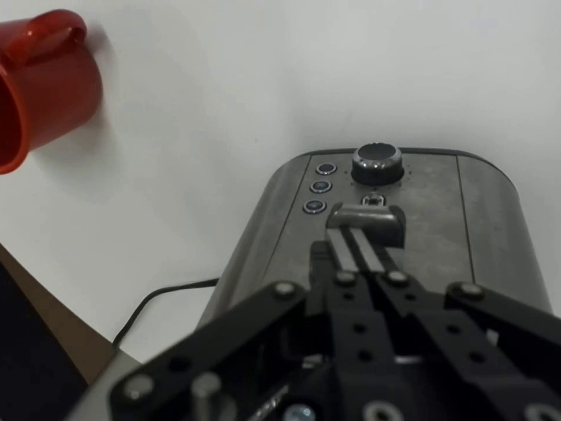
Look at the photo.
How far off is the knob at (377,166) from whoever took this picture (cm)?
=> 22.6
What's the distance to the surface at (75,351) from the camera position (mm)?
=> 854
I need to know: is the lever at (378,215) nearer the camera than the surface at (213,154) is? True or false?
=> True.
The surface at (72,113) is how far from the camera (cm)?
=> 29.9
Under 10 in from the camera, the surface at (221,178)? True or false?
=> False.
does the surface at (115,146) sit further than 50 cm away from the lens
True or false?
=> False.
